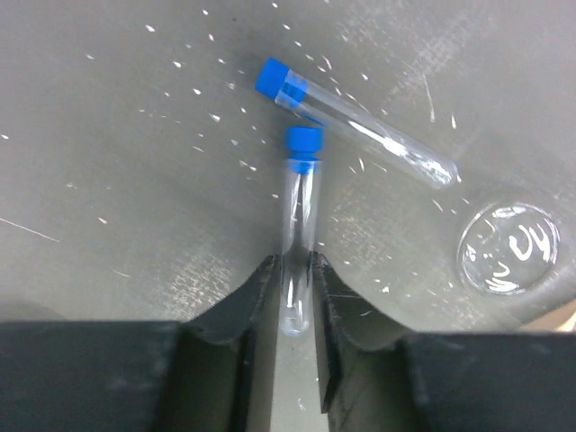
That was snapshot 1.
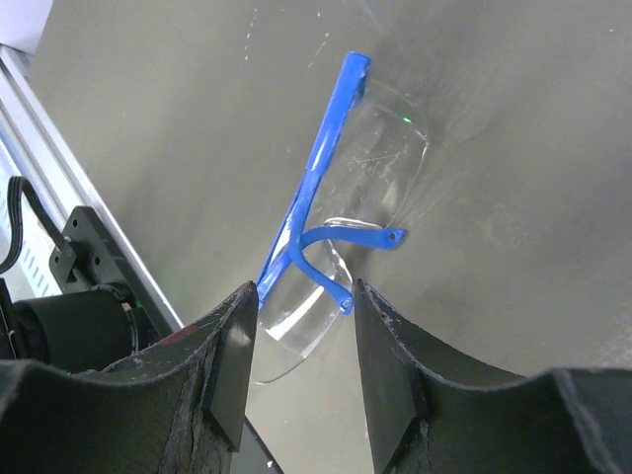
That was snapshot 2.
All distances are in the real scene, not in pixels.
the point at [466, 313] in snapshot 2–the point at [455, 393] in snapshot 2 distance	13 cm
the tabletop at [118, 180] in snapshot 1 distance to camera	14 cm
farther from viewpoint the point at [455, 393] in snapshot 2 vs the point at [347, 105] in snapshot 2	the point at [347, 105] in snapshot 2
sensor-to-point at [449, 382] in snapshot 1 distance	3 cm
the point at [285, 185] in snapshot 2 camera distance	21 cm
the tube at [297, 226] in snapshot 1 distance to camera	15 cm
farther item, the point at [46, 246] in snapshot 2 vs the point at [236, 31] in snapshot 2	the point at [46, 246] in snapshot 2
